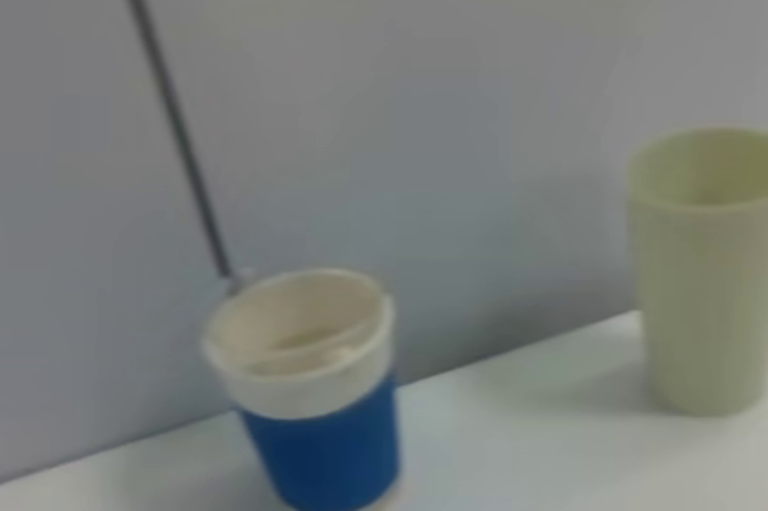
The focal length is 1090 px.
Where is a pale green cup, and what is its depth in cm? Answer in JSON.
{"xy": [709, 268], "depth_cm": 49.0}
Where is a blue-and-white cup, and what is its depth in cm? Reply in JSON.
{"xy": [309, 393], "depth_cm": 46.2}
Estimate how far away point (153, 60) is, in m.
0.498
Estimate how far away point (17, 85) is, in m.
0.487
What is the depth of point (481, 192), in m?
0.589
